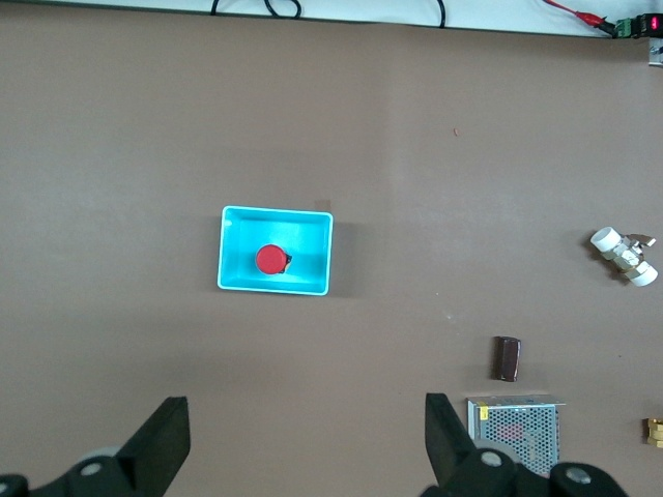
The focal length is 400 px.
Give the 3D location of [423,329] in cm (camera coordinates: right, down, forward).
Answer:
(13.1, 11.4, 59.3)

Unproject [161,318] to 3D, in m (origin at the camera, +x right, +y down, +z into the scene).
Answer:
(-0.254, 0.096, 0.585)

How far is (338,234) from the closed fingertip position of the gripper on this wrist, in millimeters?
437

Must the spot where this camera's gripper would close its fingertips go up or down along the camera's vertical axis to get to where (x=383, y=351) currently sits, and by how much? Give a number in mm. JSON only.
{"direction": "down", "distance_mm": 83}

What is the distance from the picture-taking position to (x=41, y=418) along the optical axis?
0.579 meters

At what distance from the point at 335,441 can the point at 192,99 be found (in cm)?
54.6

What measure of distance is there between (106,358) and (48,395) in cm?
9.9

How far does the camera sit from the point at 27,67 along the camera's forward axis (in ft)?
1.912

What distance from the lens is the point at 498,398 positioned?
0.593 metres

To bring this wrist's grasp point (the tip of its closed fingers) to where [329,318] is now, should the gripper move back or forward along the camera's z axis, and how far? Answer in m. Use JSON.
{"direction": "forward", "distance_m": 0.426}

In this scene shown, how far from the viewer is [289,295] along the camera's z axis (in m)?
0.590

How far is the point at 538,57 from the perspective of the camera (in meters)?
0.599

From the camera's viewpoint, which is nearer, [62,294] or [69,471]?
[69,471]

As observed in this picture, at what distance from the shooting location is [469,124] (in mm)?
597

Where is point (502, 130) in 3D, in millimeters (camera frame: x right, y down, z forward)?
(252, -183, 598)

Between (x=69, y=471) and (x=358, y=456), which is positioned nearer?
(x=69, y=471)

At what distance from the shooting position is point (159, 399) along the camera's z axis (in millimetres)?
584

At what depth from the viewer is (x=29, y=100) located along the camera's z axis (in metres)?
0.583

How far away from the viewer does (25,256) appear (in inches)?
22.86

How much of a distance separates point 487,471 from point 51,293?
661 mm

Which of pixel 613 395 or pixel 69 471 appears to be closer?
pixel 69 471

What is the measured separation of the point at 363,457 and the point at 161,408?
0.526 m

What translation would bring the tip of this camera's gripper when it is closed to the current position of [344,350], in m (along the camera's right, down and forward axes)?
(0.025, 0.081, 0.426)

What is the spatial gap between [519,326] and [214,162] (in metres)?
0.513

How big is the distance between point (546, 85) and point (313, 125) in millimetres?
356
